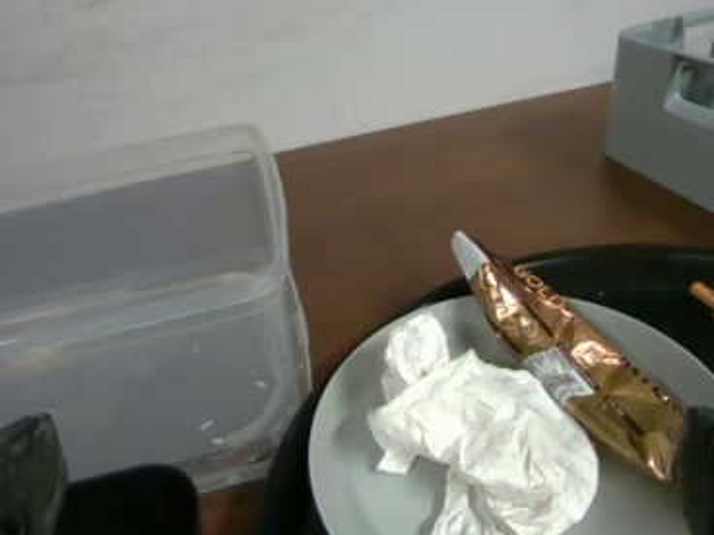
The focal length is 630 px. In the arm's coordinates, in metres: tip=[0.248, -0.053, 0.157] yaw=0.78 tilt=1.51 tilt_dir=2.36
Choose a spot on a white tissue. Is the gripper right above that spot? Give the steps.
White tissue: at (470, 415)
Spot straight below the gripper: below the image
Offset right in the image ≈ 0.027 m
Offset up in the image ≈ 0.125 m
Image right, in the arm's axes = (cos(yaw), sin(yaw)) = (cos(0.78), sin(0.78)) = (0.711, 0.703)
Image up, in the arm's axes = (-sin(yaw), cos(yaw)) = (-0.703, 0.711)
Move = offset right * image right + offset up * image up = 0.027 * (0.711, 0.703) + 0.125 * (-0.703, 0.711) = (-0.069, 0.108) m
New position = tip + move = (0.248, -0.053) + (-0.069, 0.108) = (0.179, 0.055) m
Length of the move = sqrt((-0.069)^2 + 0.108^2) = 0.128 m
Lined up (within 0.02 m)? 0.128 >= 0.02, so no
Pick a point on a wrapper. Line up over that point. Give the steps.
Wrapper: at (598, 386)
Spot straight below the gripper: below the image
Offset right in the image ≈ 0.088 m
Offset up in the image ≈ 0.147 m
Image right, in the arm's axes = (cos(yaw), sin(yaw)) = (cos(0.78), sin(0.78)) = (0.711, 0.703)
Image up, in the arm's axes = (-sin(yaw), cos(yaw)) = (-0.703, 0.711)
Move = offset right * image right + offset up * image up = 0.088 * (0.711, 0.703) + 0.147 * (-0.703, 0.711) = (-0.041, 0.166) m
New position = tip + move = (0.248, -0.053) + (-0.041, 0.166) = (0.207, 0.113) m
Length of the move = sqrt((-0.041)^2 + 0.166^2) = 0.171 m
Lined up before moving (within 0.02 m)? 0.171 >= 0.02, so no
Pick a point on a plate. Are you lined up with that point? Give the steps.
Plate: at (379, 508)
Spot straight below the gripper: below the image
Offset right in the image ≈ -0.015 m
Offset up in the image ≈ 0.107 m
Image right, in the arm's axes = (cos(yaw), sin(yaw)) = (cos(0.78), sin(0.78)) = (0.711, 0.703)
Image up, in the arm's axes = (-sin(yaw), cos(yaw)) = (-0.703, 0.711)
Move = offset right * image right + offset up * image up = -0.015 * (0.711, 0.703) + 0.107 * (-0.703, 0.711) = (-0.086, 0.066) m
New position = tip + move = (0.248, -0.053) + (-0.086, 0.066) = (0.162, 0.013) m
Length of the move = sqrt((-0.086)^2 + 0.066^2) = 0.108 m
Lined up (within 0.02 m)? 0.108 >= 0.02, so no
